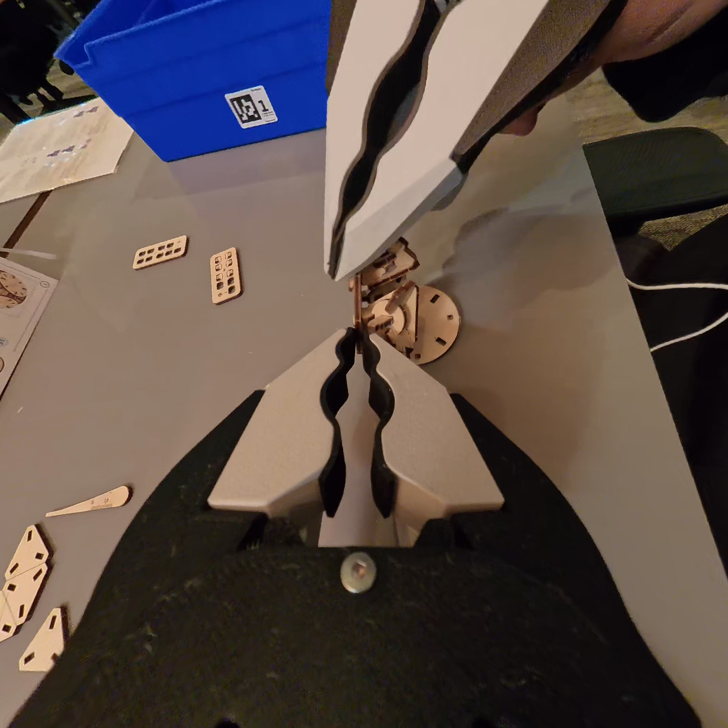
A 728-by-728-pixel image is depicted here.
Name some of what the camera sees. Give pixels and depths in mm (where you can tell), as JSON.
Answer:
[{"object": "small laser-cut wooden assembly", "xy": [394, 315], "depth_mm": 140}, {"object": "white cable", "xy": [682, 286]}, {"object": "thin upright wooden strip", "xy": [357, 303], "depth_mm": 138}, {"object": "blue plastic bin", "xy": [204, 79], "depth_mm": 272}, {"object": "grey table", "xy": [197, 374], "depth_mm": 219}]

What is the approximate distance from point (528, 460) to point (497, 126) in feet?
0.315

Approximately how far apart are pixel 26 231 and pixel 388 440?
52.2 cm

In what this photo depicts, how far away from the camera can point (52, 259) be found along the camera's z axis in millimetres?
320

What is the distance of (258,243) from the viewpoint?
263 mm

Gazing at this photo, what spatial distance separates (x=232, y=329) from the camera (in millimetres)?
230

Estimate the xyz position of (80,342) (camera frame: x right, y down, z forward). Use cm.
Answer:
(-24.1, -1.8, 26.0)

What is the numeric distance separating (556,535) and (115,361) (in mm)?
300

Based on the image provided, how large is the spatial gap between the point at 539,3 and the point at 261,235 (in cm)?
23.2

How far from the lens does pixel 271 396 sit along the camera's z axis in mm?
94

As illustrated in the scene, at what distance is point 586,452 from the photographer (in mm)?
148

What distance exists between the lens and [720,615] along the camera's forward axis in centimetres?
11.7

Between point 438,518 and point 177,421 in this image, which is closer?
point 438,518

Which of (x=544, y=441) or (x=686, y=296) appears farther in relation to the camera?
(x=686, y=296)

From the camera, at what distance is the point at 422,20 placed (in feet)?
0.311

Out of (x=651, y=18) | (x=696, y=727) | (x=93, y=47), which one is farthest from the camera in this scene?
(x=93, y=47)

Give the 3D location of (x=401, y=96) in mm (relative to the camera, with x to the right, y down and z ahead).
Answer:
(14, -100, 114)

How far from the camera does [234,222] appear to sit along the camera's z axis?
0.281 m
